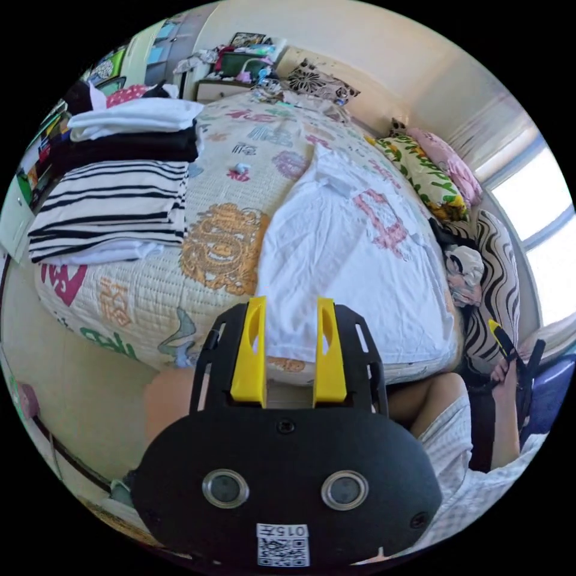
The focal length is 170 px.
Let me know the depth of the spot at pixel (247,294).
18.5 centimeters

Between the spot at pixel (349,314) and the spot at pixel (234,254), what's the distance?
15.9 centimeters

Looking at this photo, what's the depth of the spot at pixel (349,314)?
10.0 centimeters

camera distance: the spot at pixel (281,358) less than the spot at pixel (408,296)? Yes or no?
yes

